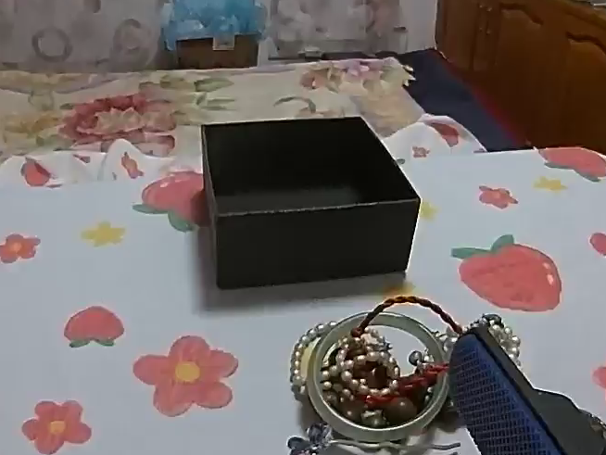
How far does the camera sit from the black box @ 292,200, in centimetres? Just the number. 44.6
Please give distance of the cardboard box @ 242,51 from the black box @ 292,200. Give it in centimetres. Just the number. 167.8
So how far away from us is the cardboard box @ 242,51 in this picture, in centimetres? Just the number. 205.4
